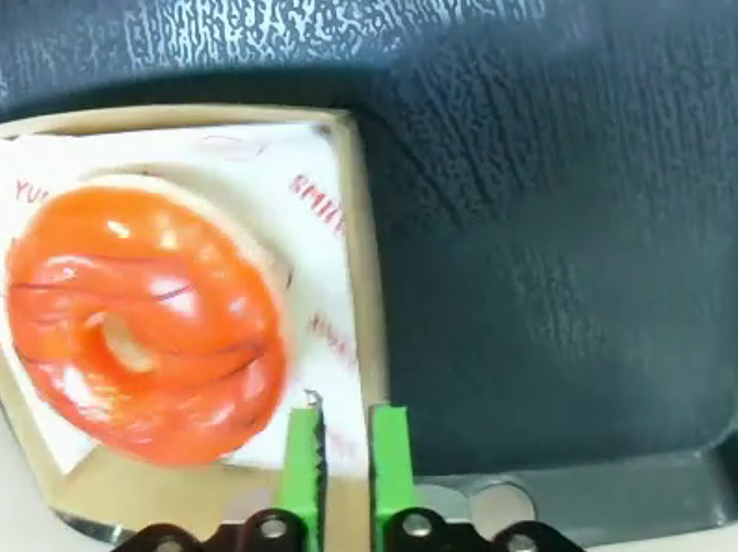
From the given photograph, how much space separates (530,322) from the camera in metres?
0.211

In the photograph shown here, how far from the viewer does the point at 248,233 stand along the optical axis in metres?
0.152

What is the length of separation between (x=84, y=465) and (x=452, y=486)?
13.2cm

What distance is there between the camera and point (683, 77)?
17.4 cm

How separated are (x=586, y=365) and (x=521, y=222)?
5.7 cm

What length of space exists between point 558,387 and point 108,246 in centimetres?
15.2

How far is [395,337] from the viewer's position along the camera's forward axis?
0.217 m

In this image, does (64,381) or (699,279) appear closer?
(64,381)

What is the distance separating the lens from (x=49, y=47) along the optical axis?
180 millimetres

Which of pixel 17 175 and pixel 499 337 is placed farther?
pixel 499 337

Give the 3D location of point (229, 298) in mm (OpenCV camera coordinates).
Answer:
(-31, 5, 150)

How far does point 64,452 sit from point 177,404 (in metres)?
0.074

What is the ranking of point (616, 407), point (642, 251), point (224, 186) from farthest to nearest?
point (616, 407) > point (642, 251) > point (224, 186)

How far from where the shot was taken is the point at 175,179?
5.91 inches

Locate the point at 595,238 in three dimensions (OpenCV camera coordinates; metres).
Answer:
(0.069, -0.011, 0.197)

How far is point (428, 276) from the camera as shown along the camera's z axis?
0.677 ft

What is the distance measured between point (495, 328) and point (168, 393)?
0.342ft

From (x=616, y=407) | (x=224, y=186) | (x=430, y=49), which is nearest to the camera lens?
(x=224, y=186)

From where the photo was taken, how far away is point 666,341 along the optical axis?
0.211 meters

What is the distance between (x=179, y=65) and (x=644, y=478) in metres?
0.214

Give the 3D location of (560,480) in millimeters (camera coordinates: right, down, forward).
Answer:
(71, 76, 236)

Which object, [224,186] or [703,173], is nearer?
[224,186]

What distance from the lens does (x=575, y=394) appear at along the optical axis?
223 millimetres
